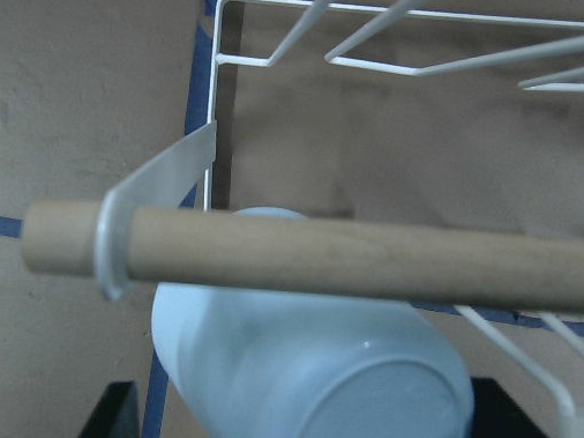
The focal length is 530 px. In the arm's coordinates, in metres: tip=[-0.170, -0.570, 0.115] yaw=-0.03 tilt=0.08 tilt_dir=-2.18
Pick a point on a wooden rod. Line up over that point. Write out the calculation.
Wooden rod: at (337, 257)
Where the gripper would land: (292, 279)
Error right in the picture ≈ 0.004 m
Error up in the picture ≈ 0.060 m
Picture right, in the arm's axes = (cos(yaw), sin(yaw)) = (cos(-0.03), sin(-0.03)) = (1.000, -0.030)
Picture up, in the arm's axes = (-sin(yaw), cos(yaw)) = (0.030, 1.000)
Move = error right × picture right + error up × picture up = 0.004 × (1.000, -0.030) + 0.060 × (0.030, 1.000) = (0.006, 0.060) m
Goal = tip + move = (-0.170, -0.570) + (0.006, 0.060) = (-0.164, -0.510) m
Length of the move = √(0.006² + 0.060²) = 0.060 m
Lined up already (within 0.02 m)? 0.060 ≥ 0.02, so no
